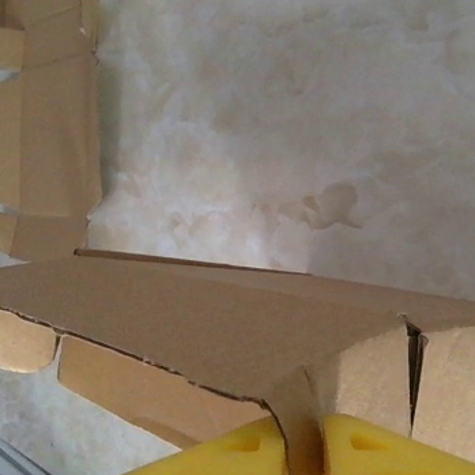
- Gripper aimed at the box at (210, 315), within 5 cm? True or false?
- true
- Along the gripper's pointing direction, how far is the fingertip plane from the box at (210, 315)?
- Approx. 3.6 cm.
